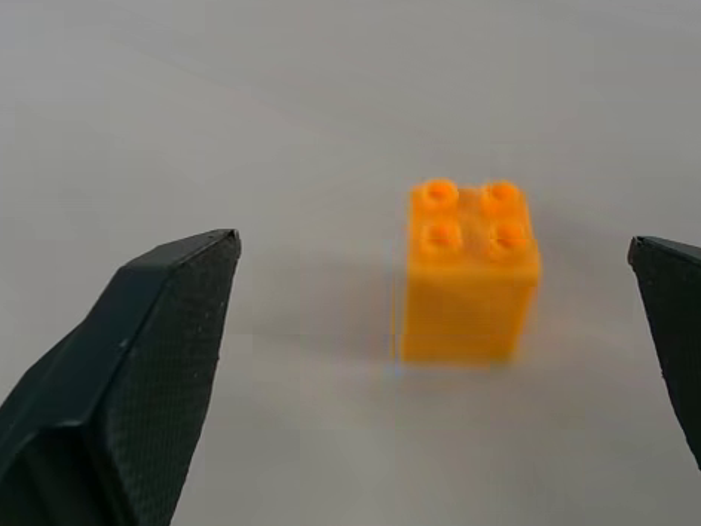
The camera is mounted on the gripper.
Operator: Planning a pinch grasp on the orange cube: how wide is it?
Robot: The orange cube has a width of 3.1 centimeters.
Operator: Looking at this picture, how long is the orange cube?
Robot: Along its longest axis, the orange cube measures 4.8 centimeters.
